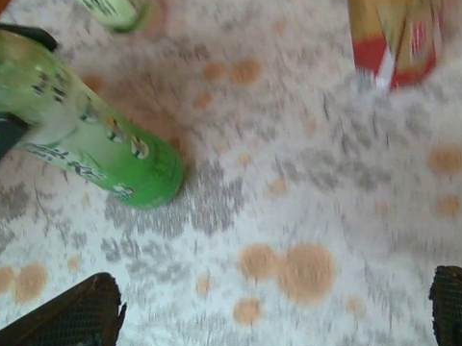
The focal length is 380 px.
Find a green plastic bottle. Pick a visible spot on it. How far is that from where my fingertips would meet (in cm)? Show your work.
Where the fingertips would meet: at (276, 288), depth ≈ 9.6 cm
Green plastic bottle: at (10, 75), depth ≈ 20.8 cm
Forward = object depth - fingertip depth = 20.8 - 9.6 = 11.2 cm
Right of the fingertips ≈ -14.7 cm
Down from the fingertips ≈ -8.1 cm
Straight-line distance = √(forward² + right² + down²) = √(11.2² + (-14.7)² + (-8.1)²) = 20.2 cm
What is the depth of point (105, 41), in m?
0.504
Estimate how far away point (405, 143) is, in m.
0.312
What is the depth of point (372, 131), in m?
0.326
